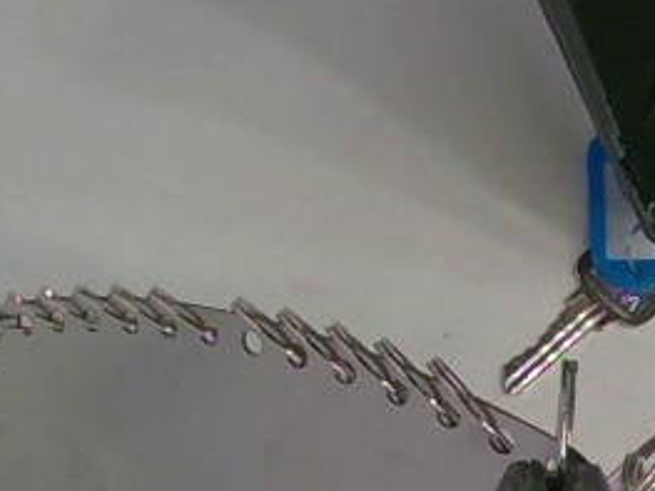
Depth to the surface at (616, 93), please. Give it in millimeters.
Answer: 224
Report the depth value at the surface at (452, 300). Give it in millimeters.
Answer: 273
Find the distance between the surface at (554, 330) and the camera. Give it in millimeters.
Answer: 265
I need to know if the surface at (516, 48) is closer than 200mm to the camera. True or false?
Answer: false
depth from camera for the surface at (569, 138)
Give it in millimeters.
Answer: 287
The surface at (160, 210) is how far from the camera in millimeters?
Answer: 297
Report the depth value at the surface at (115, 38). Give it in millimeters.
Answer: 321
